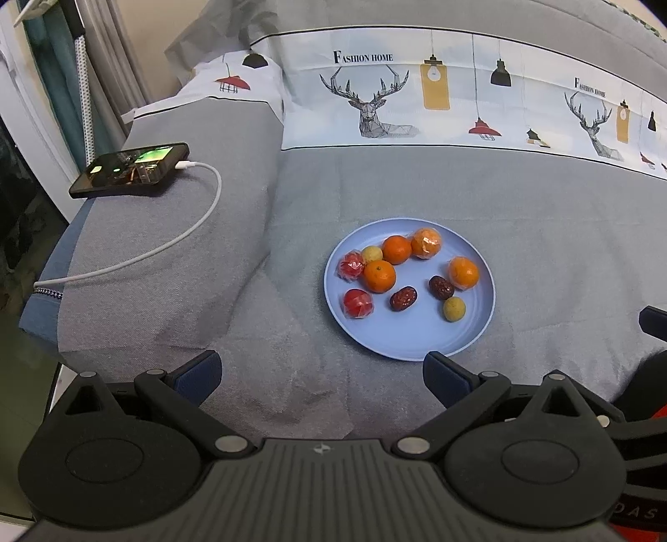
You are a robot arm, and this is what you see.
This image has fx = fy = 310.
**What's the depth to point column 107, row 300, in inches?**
8.0 inches from the camera.

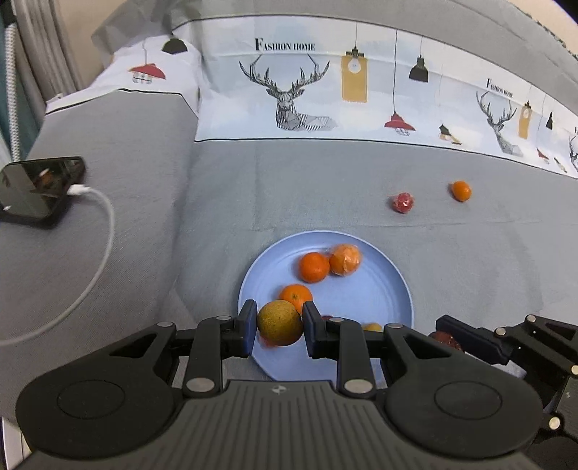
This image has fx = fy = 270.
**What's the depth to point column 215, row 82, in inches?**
19.3 inches from the camera.

